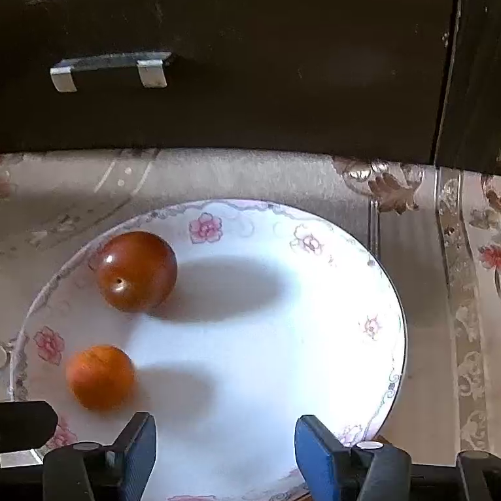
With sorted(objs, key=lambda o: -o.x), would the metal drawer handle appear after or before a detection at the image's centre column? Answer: after
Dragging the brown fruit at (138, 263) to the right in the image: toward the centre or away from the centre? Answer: toward the centre
